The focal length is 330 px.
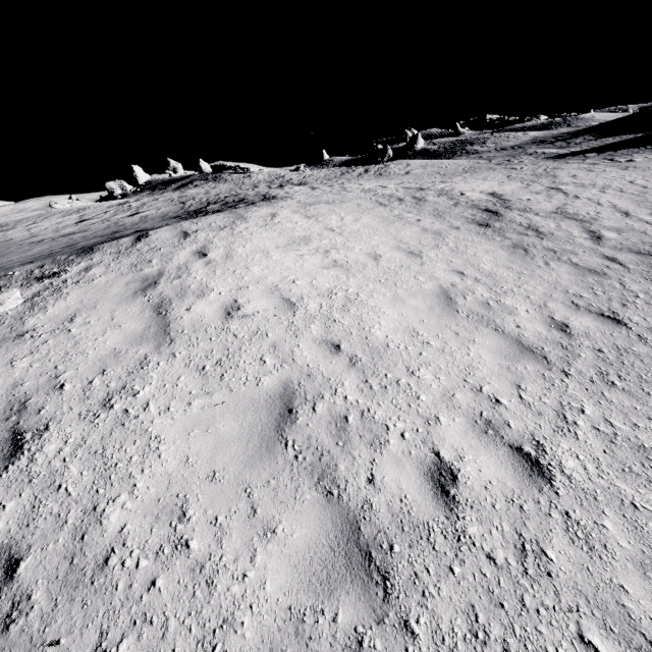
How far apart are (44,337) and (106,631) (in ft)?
14.7

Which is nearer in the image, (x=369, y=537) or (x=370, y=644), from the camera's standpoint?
(x=370, y=644)

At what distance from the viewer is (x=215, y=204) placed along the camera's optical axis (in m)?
17.4

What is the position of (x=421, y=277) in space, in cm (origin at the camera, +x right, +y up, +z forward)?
(213, 108, 730)

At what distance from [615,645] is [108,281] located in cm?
845

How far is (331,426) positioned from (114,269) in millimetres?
5983

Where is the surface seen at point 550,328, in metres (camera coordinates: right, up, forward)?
(4.02, -0.05, 5.83)

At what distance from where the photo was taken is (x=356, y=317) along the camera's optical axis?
5844 millimetres

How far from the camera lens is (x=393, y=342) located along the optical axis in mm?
5270

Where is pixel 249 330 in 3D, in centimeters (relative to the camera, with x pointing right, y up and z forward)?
(-128, -8, 543)

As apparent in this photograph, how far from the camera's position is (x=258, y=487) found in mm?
3410

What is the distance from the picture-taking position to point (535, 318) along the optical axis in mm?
6098

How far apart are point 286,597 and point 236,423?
6.09ft

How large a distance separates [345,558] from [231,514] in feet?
3.81

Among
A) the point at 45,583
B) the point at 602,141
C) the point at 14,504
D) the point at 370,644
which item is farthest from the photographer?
the point at 602,141

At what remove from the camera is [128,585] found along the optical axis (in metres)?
2.76

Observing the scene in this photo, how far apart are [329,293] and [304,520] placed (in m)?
4.19

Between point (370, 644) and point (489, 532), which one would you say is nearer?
point (370, 644)

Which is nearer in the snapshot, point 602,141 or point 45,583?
point 45,583

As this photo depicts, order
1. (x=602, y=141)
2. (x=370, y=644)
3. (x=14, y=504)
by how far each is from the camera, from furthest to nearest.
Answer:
(x=602, y=141)
(x=14, y=504)
(x=370, y=644)

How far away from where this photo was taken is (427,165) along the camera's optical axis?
3042cm

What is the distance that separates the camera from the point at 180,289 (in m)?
6.36

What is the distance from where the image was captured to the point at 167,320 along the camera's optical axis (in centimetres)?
560
